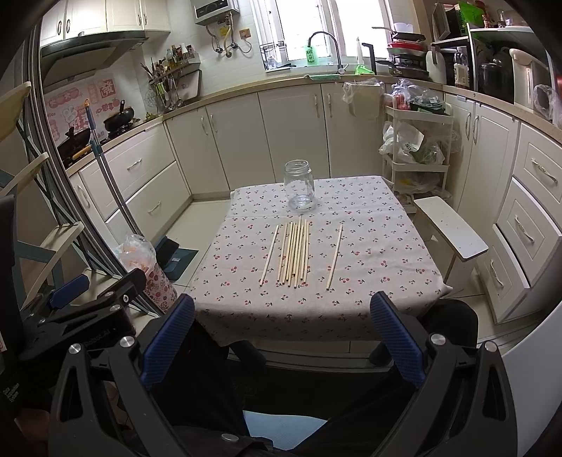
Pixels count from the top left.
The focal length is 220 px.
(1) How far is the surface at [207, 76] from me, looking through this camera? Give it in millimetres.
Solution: 1461 millimetres
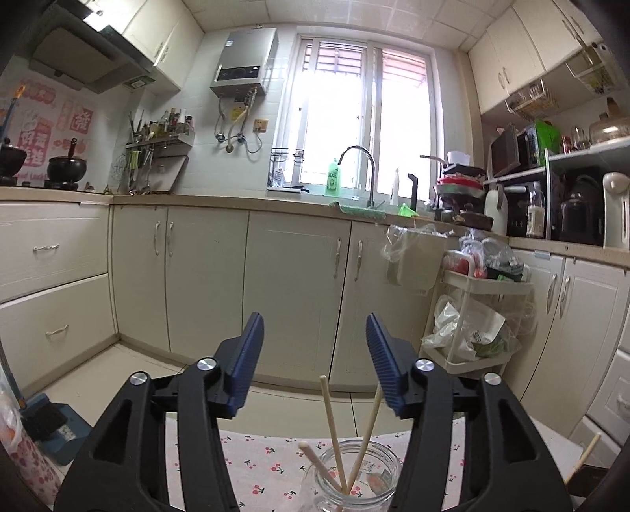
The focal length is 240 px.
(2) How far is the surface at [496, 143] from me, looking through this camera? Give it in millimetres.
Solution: 1104 millimetres
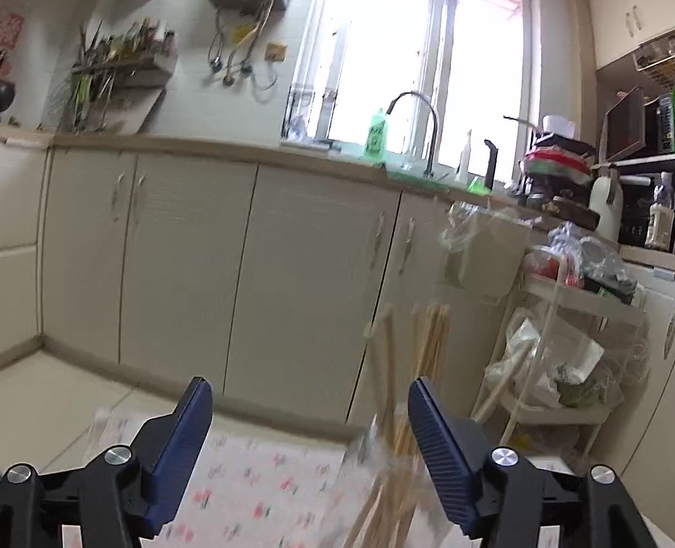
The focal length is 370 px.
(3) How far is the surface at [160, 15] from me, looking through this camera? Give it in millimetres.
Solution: 1312 millimetres
